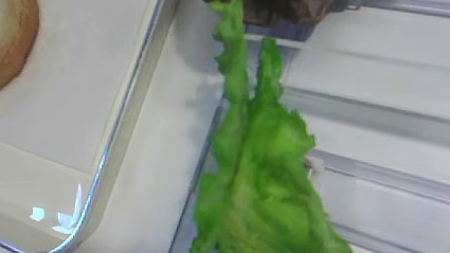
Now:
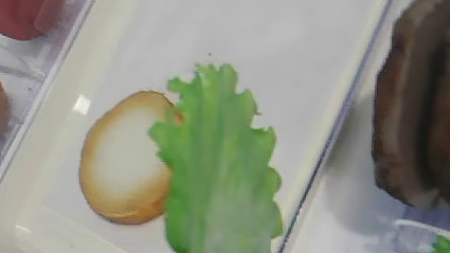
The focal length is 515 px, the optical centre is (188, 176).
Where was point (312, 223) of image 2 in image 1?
[163, 72]
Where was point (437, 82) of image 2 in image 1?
out of view
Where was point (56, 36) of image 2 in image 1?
out of view
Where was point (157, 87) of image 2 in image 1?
out of view
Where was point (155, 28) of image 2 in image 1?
out of view
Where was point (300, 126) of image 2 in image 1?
out of view
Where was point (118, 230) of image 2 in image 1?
out of view
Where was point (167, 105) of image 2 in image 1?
out of view
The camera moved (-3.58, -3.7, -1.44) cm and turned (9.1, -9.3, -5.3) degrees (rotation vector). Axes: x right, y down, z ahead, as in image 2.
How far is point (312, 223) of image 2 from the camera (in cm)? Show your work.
In image 1: (163, 72)
Lens distortion: small
With the camera's turn undone = (163, 72) rotated by (-9.1, 9.3, 5.3) degrees = (252, 157)
Shift in y = 157 - 223 = -66 px
Pixels from centre = 157 - 176 = -19 px
Depth = (focal length * move down - pixels from centre * move ahead) / shift = (515 * (-3.7) - (-19) * (-1.44)) / (-66) = (-1905.5 - 27.36) / (-66) = -1932.86 / (-66) = 29.3 cm
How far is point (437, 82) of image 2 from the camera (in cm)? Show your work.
In image 1: out of view, so can't triangulate
Depth by eye ~ 19.0 cm
